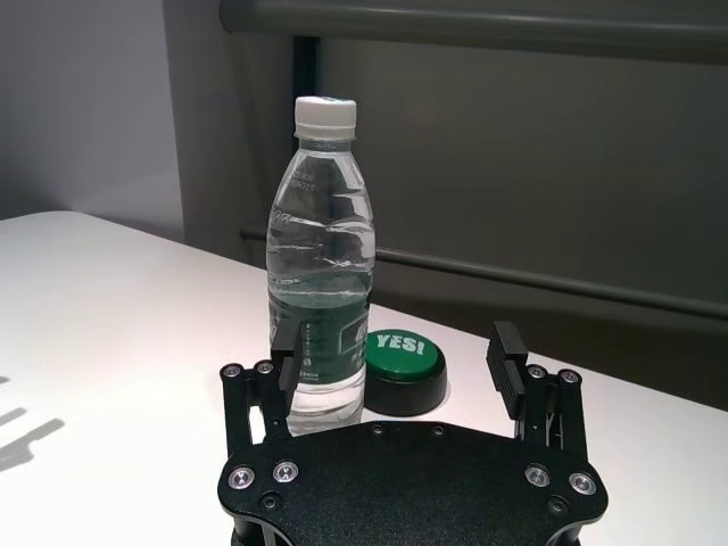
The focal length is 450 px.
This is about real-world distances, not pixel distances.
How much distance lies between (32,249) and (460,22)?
62.6 centimetres

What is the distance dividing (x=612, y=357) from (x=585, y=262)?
22.2 cm

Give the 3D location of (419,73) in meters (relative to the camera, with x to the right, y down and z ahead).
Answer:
(0.094, -0.368, 0.803)

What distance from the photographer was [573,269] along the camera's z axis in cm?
83.9

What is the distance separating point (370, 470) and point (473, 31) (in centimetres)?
60.3

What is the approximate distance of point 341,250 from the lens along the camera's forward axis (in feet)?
0.738

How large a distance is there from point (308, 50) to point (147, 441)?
789 mm

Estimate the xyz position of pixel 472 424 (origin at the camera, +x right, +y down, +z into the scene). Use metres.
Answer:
(0.082, 0.114, 0.348)

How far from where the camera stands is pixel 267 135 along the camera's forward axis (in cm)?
84.7

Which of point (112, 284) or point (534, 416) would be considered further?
point (112, 284)

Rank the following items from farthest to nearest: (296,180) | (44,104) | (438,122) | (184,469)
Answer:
(438,122), (44,104), (184,469), (296,180)

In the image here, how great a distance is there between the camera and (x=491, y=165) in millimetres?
818

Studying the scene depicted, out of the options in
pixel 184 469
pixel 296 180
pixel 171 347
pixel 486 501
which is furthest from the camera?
pixel 171 347

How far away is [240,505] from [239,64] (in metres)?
0.753

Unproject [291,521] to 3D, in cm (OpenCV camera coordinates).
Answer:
(-1.6, 5.1, 9.3)

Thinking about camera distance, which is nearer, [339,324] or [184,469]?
[339,324]

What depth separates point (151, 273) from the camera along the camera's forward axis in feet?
1.780

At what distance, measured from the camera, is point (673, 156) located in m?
0.710

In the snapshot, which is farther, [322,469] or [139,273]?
[139,273]

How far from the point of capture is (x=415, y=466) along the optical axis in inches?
4.11

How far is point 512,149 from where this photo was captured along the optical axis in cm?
79.5

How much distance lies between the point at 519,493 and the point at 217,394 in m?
0.305

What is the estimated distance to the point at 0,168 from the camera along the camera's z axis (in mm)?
750
